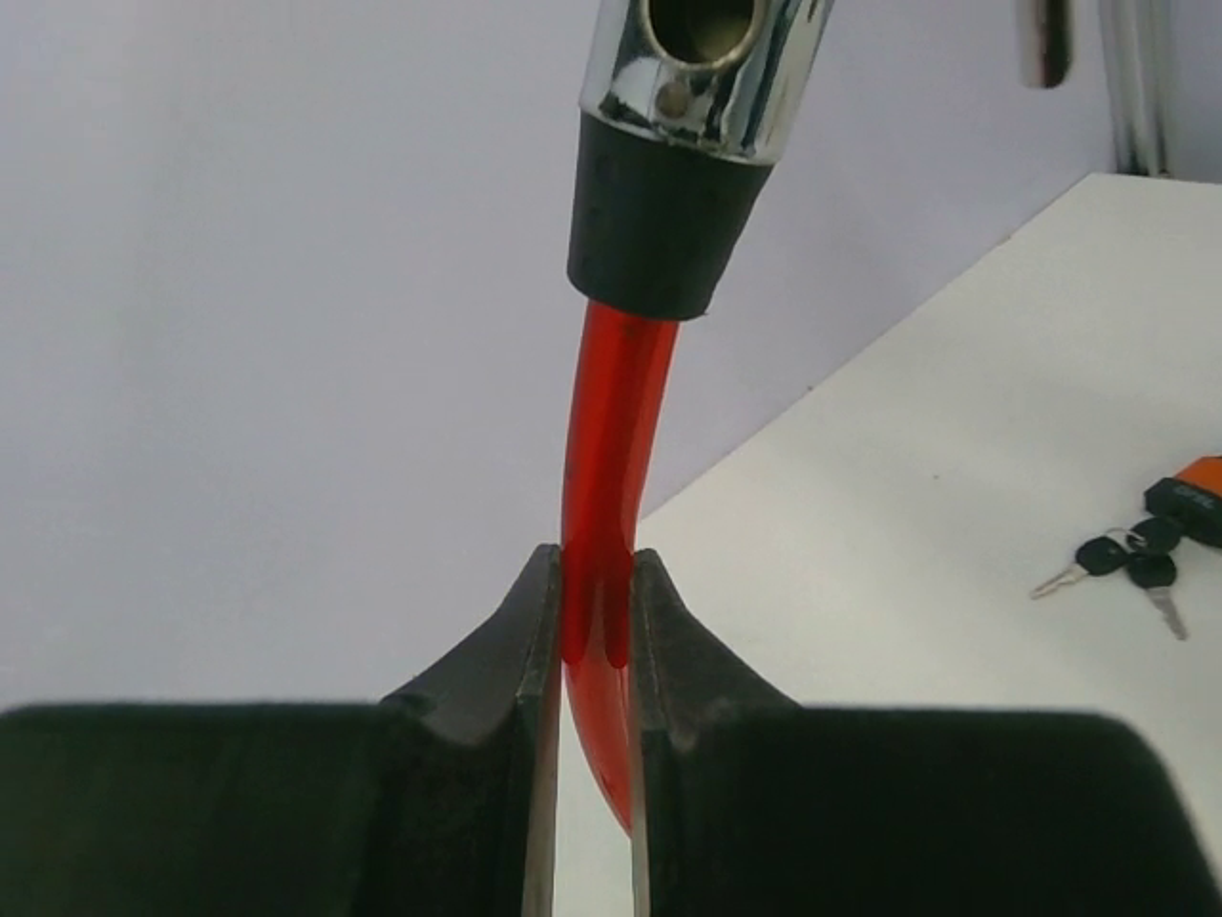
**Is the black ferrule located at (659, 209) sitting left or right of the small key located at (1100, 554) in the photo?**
left

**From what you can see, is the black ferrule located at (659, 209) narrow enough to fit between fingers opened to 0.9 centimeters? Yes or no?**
no

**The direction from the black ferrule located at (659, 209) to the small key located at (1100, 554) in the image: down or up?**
down

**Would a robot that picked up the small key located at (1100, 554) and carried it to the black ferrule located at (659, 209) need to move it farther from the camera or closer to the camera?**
closer

